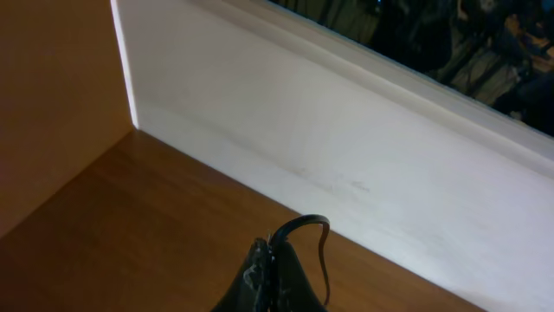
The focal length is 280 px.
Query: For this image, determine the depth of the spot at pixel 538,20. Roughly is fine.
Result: 1163 mm
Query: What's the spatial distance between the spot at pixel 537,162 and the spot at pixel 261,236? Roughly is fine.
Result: 484 mm
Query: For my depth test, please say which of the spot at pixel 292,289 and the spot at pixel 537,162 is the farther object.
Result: The spot at pixel 537,162
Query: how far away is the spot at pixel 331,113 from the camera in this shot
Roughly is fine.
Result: 464 mm
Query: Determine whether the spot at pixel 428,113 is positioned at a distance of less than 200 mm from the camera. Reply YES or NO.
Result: NO
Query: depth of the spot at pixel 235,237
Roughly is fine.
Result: 592 mm
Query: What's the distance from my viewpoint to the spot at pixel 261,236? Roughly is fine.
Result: 610 mm
